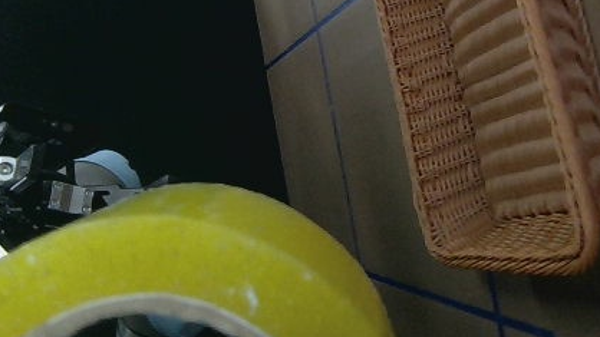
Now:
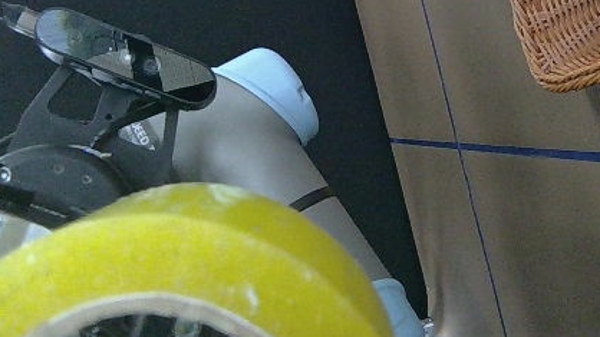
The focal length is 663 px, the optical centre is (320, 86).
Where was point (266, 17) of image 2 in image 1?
[188, 123]
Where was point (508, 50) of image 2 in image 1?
[409, 201]
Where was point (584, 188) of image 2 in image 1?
[467, 336]
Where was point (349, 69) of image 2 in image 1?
[264, 177]
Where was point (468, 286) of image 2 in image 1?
out of view
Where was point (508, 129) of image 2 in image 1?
[406, 268]
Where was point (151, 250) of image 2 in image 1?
moved
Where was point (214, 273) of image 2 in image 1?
moved
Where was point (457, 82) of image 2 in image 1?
[363, 214]
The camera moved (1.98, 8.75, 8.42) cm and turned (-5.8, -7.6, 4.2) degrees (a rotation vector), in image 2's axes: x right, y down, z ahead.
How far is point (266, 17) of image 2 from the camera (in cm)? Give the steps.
Match in image 1: (188, 123)
Lens distortion: small
Without the rotation = (188, 123) rotated by (5.8, 7.6, -4.2) degrees = (278, 62)
Parallax in y = 62 - 17 = 45 px
Pixels from centre = 62 - 86 = -24 px
Depth = (focal length * move down - pixels from centre * move ahead) / parallax = (663 * 8.75 - (-24) * 8.42) / 45 = (5801.25 - (-202.08)) / 45 = 6003.33 / 45 = 133.4 cm
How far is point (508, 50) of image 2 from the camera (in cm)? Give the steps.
Match in image 1: (409, 201)
Lens distortion: small
Without the rotation = (409, 201) rotated by (5.8, 7.6, -4.2) degrees = (505, 125)
Parallax in y = 125 - 50 = 75 px
Pixels from centre = 125 - 86 = 39 px
Depth = (focal length * move down - pixels from centre * move ahead) / parallax = (663 * 8.75 - 39 * 8.42) / 75 = (5801.25 - 328.38) / 75 = 5472.87 / 75 = 73.0 cm
